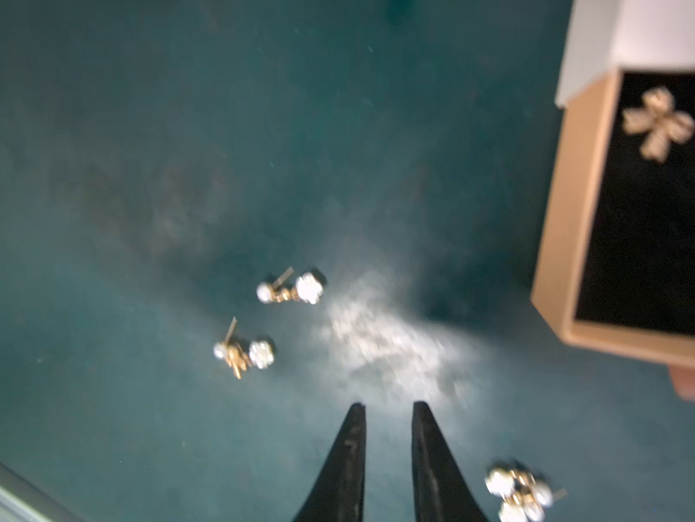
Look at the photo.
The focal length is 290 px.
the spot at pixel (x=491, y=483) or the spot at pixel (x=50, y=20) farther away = spot at pixel (x=50, y=20)
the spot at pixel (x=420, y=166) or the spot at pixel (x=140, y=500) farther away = spot at pixel (x=140, y=500)
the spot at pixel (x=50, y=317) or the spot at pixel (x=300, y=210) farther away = spot at pixel (x=50, y=317)
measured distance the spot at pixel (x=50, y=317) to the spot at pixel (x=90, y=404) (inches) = 2.2
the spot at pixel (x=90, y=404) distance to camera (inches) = 8.0
